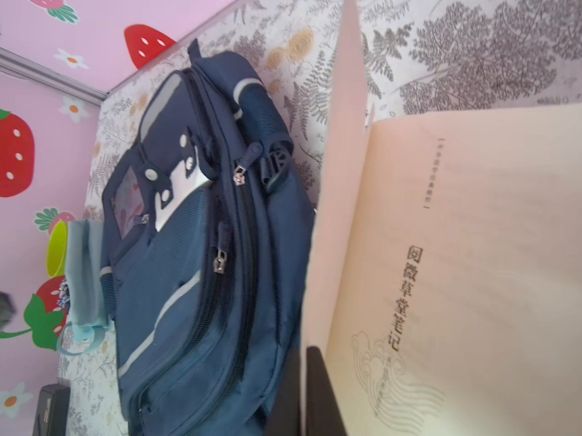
The estimated depth of the point at column 80, row 179 from the camera is 0.761 m.
Relative to the point at column 460, row 44, the point at column 162, row 317 is further back by 0.045 m.
Between the point at column 15, row 83 and the point at column 418, row 62, the one lying at greater depth is the point at column 15, row 83.
The camera depth at the point at column 193, row 272 is 0.255 m.
The distance from the point at column 460, row 44 to the point at column 15, row 83 is 0.909 m.
The estimated depth of the point at column 94, row 252 from the camera is 0.560 m.
The segment joining the point at column 418, row 62 and the point at column 94, row 252 has a length of 0.613 m.
